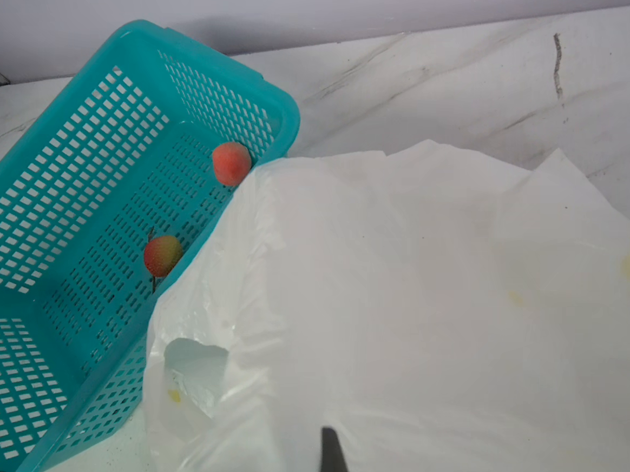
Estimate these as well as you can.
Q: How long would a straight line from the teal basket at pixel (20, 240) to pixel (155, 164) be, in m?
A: 0.159 m
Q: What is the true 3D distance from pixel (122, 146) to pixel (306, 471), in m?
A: 0.429 m
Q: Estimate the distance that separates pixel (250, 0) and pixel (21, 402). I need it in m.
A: 0.446 m
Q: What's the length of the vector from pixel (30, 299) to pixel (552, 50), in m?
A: 0.600 m
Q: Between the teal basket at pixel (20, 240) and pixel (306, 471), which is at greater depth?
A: The teal basket at pixel (20, 240)
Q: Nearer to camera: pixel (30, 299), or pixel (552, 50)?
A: Pixel (552, 50)
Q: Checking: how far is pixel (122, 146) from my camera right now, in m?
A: 0.416 m
